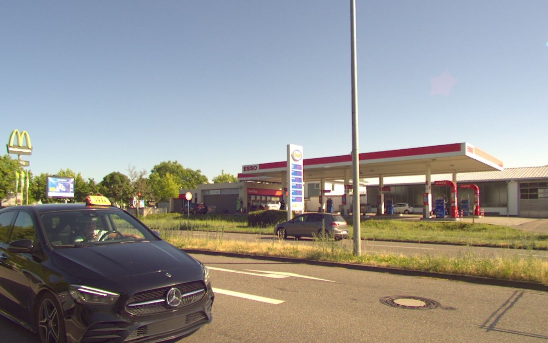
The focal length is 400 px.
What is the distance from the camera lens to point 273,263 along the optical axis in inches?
396

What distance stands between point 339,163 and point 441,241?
1875cm

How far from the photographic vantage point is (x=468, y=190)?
53.3 metres

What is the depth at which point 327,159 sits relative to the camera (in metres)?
39.3

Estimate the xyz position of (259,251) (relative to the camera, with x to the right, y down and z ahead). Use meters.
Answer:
(-0.42, 2.14, 11.05)

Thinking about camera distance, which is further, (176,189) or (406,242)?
(176,189)

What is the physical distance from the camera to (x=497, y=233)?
2426 cm

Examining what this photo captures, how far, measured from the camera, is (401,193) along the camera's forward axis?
58366 millimetres

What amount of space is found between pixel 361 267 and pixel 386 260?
2.15 ft

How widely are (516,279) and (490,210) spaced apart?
163ft

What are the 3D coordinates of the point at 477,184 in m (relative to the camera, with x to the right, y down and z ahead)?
(25.68, 1.64, 52.66)

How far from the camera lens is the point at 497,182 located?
169 ft

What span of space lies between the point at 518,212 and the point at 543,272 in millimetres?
49183

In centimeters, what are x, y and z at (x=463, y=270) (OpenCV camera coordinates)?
(370, 190, 804)

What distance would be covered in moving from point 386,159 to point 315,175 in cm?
1430

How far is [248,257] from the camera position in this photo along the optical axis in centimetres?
1087

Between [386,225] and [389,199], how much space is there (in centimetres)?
1675

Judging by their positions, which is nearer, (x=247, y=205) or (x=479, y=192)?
(x=479, y=192)

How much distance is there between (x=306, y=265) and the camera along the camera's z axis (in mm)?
9530

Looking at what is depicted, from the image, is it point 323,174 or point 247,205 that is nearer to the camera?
point 323,174

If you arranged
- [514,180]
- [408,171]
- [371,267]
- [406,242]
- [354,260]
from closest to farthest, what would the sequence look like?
[371,267] → [354,260] → [406,242] → [408,171] → [514,180]

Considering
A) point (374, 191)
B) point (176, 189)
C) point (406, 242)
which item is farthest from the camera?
point (374, 191)

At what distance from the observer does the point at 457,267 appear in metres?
8.14
